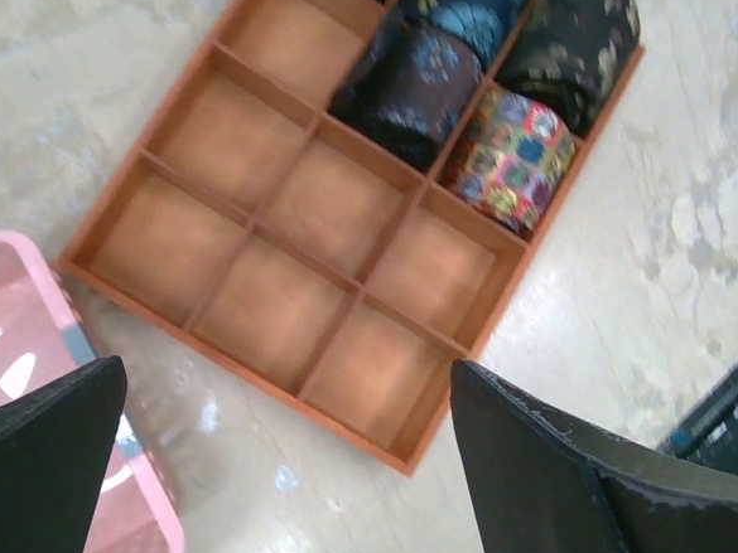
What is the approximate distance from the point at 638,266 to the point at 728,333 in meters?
0.094

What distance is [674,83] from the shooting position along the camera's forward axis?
473 millimetres

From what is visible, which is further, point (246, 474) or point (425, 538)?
point (425, 538)

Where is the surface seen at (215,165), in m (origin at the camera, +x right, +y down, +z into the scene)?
(-0.112, -0.080, 0.384)

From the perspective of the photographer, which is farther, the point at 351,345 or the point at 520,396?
the point at 351,345

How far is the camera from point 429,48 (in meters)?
0.343

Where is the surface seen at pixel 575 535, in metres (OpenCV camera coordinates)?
(0.030, 0.037, 0.081)

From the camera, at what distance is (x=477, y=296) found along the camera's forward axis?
0.419 meters

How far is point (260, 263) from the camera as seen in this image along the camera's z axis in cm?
38.8

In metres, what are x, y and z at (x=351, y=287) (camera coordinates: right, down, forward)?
(-0.013, 0.008, 0.379)

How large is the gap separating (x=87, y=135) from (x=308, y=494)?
0.301m

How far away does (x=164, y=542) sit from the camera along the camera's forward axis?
1.004ft

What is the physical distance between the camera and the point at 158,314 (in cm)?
35.2

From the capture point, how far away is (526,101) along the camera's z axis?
1.202ft

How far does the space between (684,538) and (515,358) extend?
37.8 centimetres

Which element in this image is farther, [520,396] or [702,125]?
[702,125]

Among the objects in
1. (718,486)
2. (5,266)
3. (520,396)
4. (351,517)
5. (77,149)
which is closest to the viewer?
(718,486)

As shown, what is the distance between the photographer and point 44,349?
0.351m

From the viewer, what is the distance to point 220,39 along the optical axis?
0.352m

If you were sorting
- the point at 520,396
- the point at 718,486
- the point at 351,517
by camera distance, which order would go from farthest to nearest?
the point at 351,517 > the point at 520,396 > the point at 718,486

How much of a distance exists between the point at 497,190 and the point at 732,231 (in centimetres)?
24.3

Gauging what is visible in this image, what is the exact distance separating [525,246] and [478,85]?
112 mm

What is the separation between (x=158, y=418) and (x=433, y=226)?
0.799 ft
